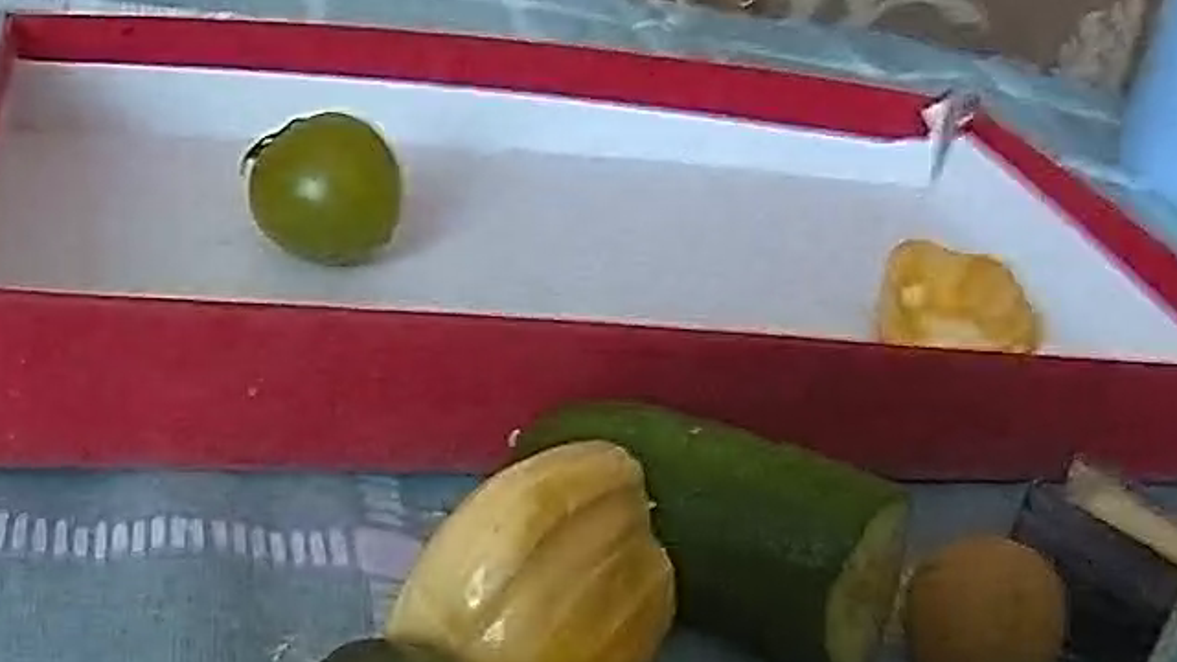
If this were one lens of a stereo pair, which would show the larger disparity between left and right images: the yellow ribbed fruit at [547, 600] or the round green fruit at [326, 186]?
a. the round green fruit b. the yellow ribbed fruit
b.
Which side of centre would the brown round fruit at [988, 618] appear on in a copy of this photo wrongly mirrored left-to-right twice, left or right?
a. right b. left
a.
If the image is split into two equal columns numbered 0 and 1 from the left, which holds the red tray at [262, 388], column 1 or column 0?
a. column 1 b. column 0
b.
If this photo were flipped left-to-right, would the yellow ribbed fruit at [547, 600] be to the right or left of the brown round fruit at [988, 618]?
a. left b. right
b.
A robot reported the yellow ribbed fruit at [547, 600] as the less distant object compared with the round green fruit at [326, 186]. Was that report accurate?
a. no b. yes
b.
To centre the round green fruit at [326, 186] in the next shot, should the wrist yaw right or left?
a. left b. right
a.
